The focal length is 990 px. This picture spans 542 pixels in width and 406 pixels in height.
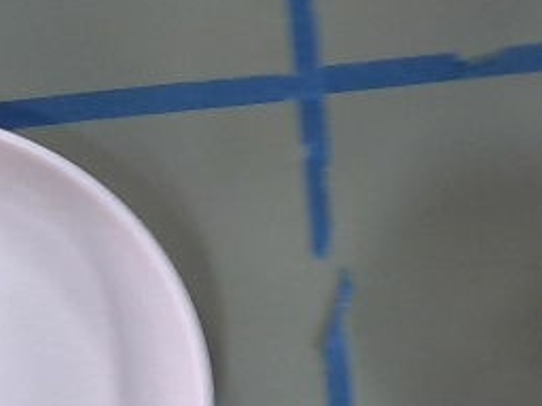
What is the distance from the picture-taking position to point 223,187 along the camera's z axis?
0.353m

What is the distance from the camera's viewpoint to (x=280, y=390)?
36.6cm

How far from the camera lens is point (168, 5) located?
34.1 centimetres

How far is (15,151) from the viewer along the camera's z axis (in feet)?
1.026

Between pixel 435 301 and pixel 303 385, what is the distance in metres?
0.057

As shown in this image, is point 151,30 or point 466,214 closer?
point 151,30

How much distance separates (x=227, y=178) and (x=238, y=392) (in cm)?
7.9

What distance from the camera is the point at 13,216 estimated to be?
33.4cm

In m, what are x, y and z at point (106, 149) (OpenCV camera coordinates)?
(-0.057, -0.019, 0.344)

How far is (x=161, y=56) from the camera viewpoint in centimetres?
34.3

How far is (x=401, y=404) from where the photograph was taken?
0.375 m

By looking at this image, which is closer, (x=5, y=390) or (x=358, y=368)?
(x=5, y=390)

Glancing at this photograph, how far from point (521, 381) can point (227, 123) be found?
5.83 inches

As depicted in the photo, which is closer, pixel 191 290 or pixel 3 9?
pixel 3 9

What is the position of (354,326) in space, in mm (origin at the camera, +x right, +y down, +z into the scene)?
(30, 45, 368)

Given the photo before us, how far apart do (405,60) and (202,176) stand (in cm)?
8.3

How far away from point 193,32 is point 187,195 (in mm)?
57

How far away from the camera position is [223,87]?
1.142 feet

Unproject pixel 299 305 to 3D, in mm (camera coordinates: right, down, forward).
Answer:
(10, 37, 363)

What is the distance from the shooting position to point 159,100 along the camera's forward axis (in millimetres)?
345

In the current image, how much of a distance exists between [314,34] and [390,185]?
61 mm
